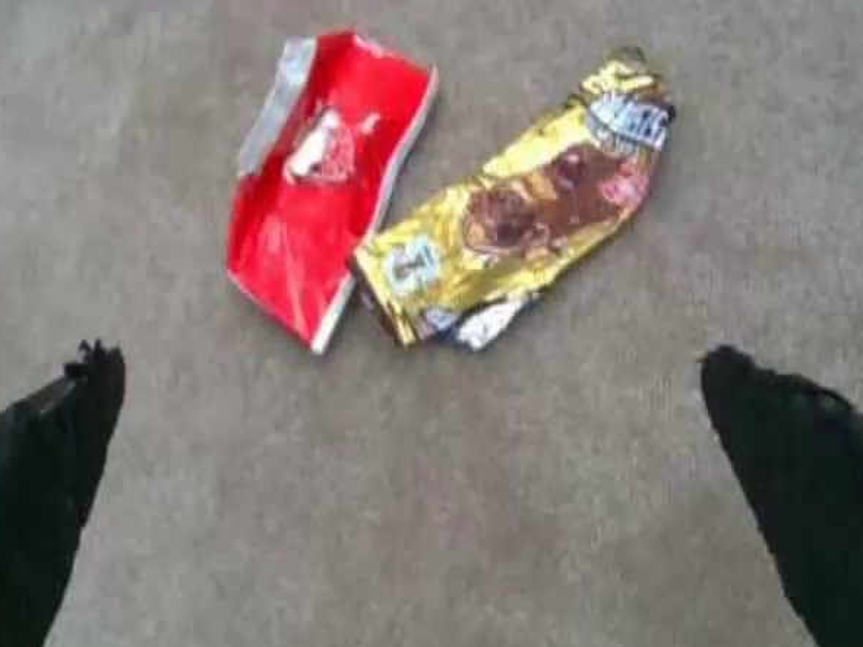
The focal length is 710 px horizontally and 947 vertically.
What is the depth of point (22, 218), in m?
0.520
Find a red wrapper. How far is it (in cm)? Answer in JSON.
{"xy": [321, 185], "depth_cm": 40.8}
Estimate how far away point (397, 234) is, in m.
0.391
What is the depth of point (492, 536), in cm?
33.2
